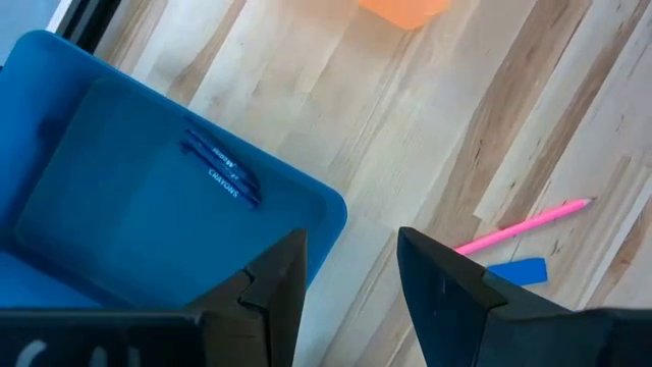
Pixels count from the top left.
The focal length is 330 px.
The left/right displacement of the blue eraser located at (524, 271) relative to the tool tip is 16.5 centimetres right.
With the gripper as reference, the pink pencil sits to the right.
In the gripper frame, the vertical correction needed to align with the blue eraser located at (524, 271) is 11.7 centimetres down.
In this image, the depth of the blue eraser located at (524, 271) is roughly 29.4 centimetres.
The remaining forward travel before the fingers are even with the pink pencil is 17.5 centimetres.
